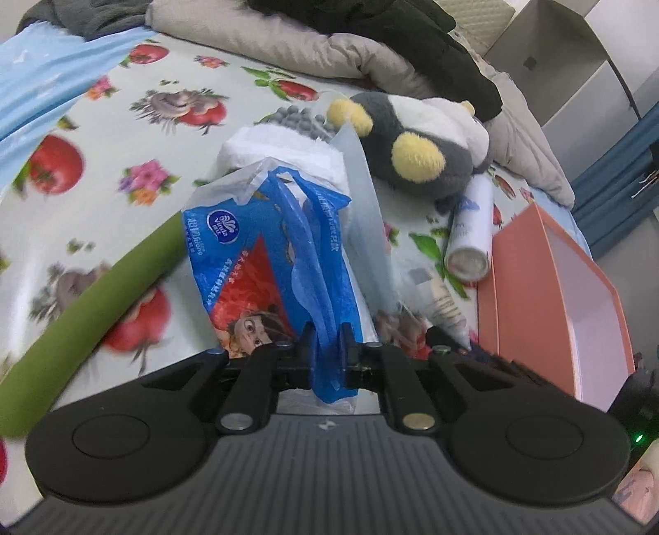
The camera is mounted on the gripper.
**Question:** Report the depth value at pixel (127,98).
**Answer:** It's about 28.0 cm away.

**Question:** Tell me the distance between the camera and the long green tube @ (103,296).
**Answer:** The camera is 16.7 cm from the long green tube @ (103,296).

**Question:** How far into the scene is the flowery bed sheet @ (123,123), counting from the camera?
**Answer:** Looks like 26.5 cm.

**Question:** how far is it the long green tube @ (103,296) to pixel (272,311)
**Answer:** I'd say 12.3 cm.

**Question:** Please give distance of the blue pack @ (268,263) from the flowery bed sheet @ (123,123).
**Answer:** Straight line: 27.0 cm.

